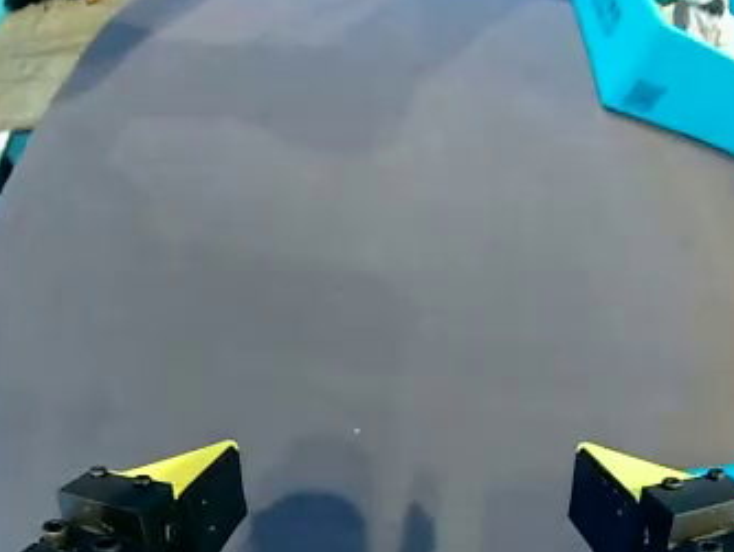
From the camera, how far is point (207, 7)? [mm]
493
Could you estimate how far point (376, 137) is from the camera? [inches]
16.6
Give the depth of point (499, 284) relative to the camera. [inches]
14.6
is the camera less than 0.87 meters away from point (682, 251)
Yes.
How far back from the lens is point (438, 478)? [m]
0.307
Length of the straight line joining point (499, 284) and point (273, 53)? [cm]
34.1
